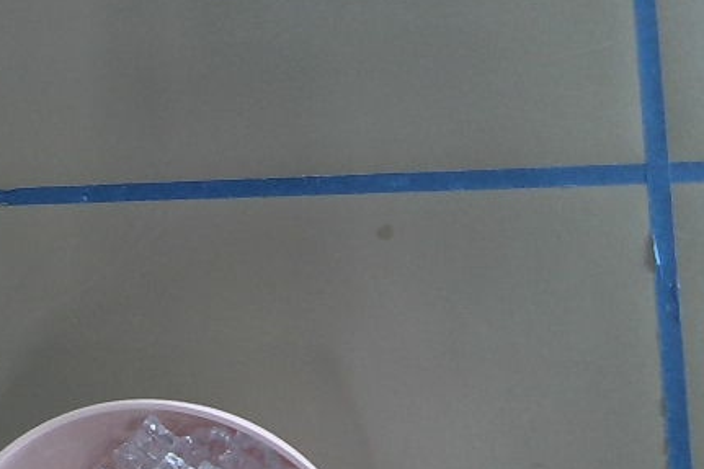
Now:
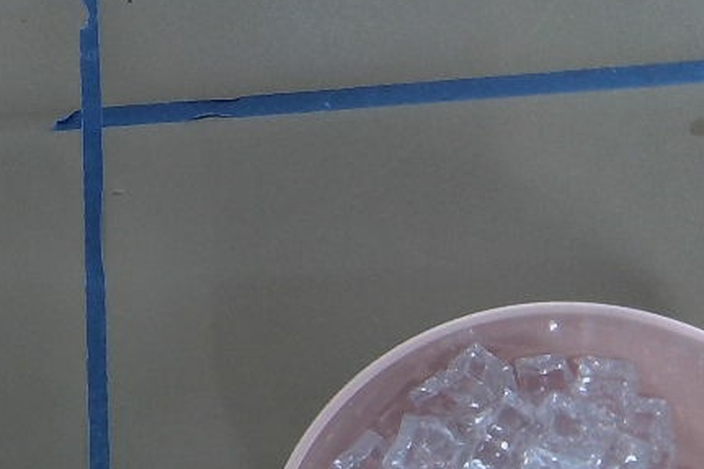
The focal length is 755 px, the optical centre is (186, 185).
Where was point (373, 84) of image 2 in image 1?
[122, 182]
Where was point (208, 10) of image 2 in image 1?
out of view
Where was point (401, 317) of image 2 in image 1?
[131, 382]
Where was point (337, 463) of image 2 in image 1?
out of view
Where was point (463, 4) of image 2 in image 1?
[198, 116]
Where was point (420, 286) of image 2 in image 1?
[149, 356]
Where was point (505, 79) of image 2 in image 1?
[229, 182]
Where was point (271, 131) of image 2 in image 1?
[39, 219]
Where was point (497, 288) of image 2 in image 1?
[210, 361]
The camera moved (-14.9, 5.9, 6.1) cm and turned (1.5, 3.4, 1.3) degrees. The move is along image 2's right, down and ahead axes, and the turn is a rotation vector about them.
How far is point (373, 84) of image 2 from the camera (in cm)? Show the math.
Match in image 1: (122, 182)
Lens distortion: small
With the camera's turn undone = (122, 182) rotated by (-1.5, -3.4, -1.3) degrees = (77, 204)
Disparity in x = 77 - 373 = -296 px
Pixels from centre = 77 - 186 = -109 px
Depth = (focal length × move right - pixels from centre × move ahead) / disparity = (755 × (-14.9) - (-109) × 6.1) / (-296) = (-11249.5 - (-664.9)) / (-296) = -10584.6 / (-296) = 35.8 cm
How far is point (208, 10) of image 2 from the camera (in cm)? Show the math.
Match in image 1: out of view, so can't triangulate
Depth by eye ≈ 37.2 cm
